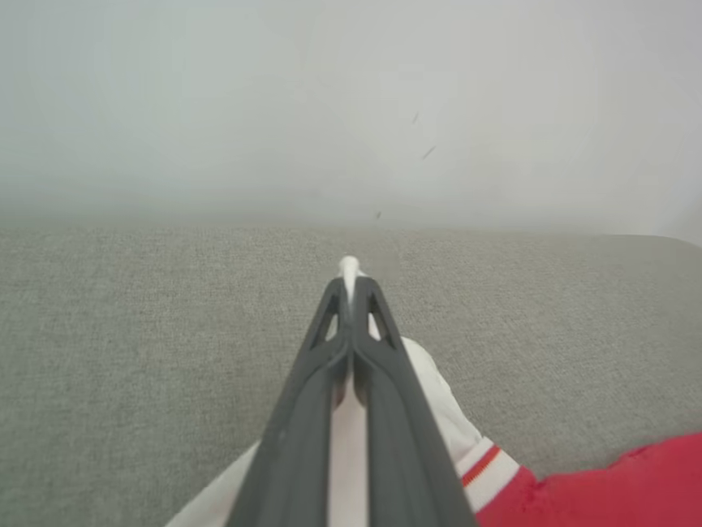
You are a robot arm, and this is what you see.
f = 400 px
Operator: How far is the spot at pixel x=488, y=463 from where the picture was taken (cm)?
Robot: The depth is 17.0 cm.
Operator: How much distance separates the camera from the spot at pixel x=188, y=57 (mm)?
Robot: Roughly 295 mm.
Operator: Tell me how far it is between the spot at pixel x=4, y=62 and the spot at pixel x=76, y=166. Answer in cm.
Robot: Somewhere around 9.0 cm.
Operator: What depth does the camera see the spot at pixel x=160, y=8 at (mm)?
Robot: That's 267 mm.
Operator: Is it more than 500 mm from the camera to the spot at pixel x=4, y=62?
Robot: no
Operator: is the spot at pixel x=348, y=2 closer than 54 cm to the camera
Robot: yes
